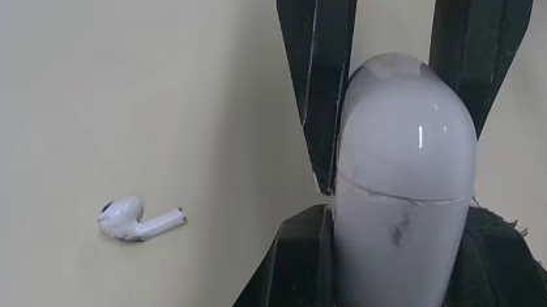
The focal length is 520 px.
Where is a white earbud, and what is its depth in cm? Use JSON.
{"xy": [119, 220], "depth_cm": 19.3}
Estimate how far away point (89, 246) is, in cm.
19.3
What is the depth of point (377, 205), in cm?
7.0
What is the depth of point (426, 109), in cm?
7.2
